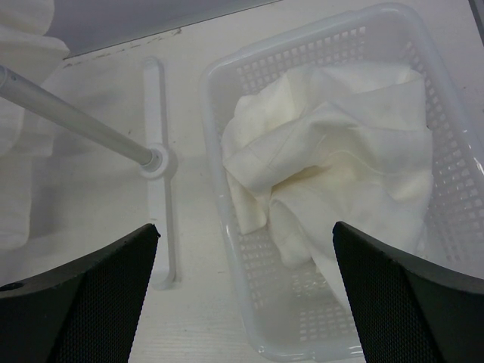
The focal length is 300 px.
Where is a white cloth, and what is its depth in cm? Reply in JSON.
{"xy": [330, 147], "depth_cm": 30.2}
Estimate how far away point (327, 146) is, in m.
0.299
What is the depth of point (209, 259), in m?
0.423
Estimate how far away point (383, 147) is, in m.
0.266
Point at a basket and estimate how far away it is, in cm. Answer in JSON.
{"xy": [295, 321], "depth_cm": 33.2}
